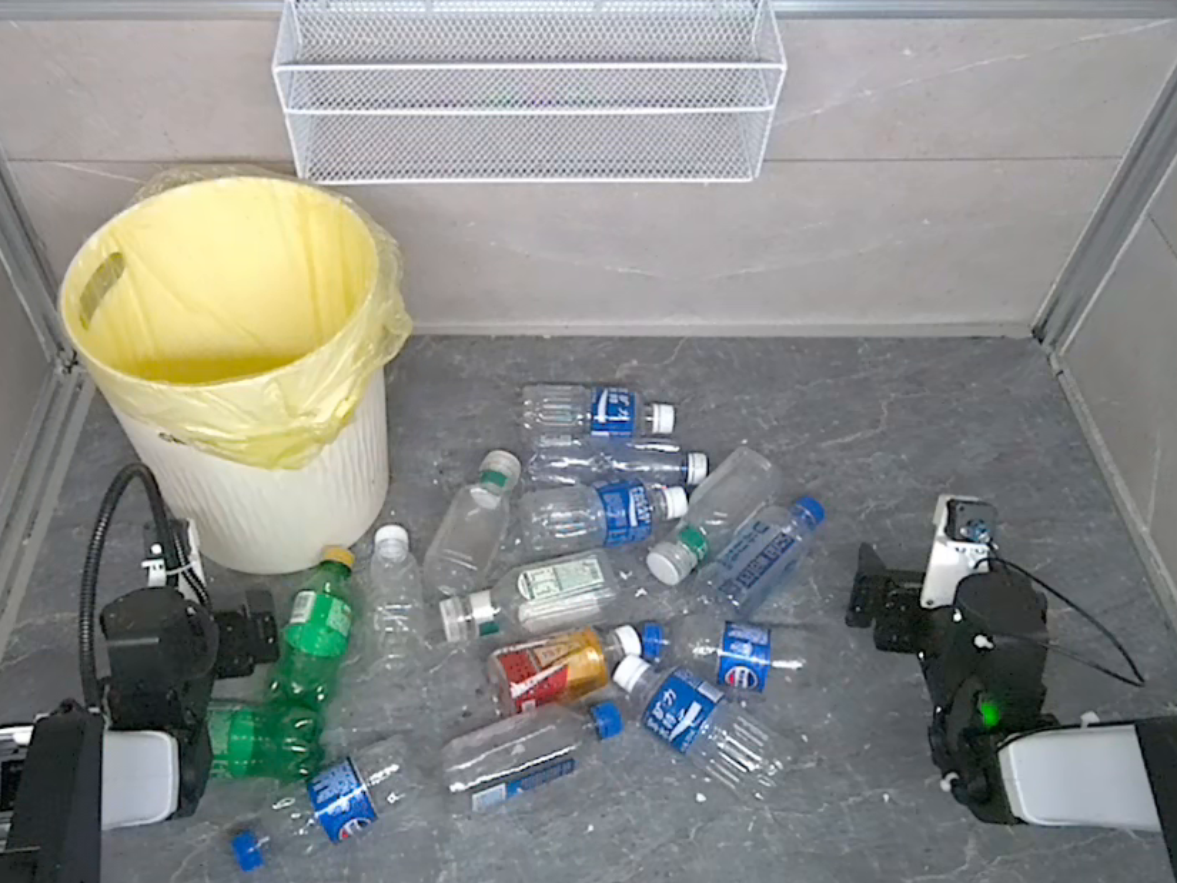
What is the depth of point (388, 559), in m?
1.02
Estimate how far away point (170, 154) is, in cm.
107.6
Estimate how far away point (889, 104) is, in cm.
103.9
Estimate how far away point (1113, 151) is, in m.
1.09
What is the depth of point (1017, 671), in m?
0.72
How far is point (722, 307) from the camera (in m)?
1.24
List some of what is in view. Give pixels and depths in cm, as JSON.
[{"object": "Pepsi bottle blue cap", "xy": [341, 799], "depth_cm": 82.7}, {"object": "white wire mesh basket", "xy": [609, 113], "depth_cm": 95.2}, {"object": "Pocari Sweat clear bottle", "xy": [572, 515], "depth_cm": 105.4}, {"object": "slim clear bottle white cap", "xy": [401, 644], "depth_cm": 97.3}, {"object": "soda water bottle blue cap", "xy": [769, 544], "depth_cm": 98.2}, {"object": "yellow plastic bin liner", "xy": [251, 315], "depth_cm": 103.3}]
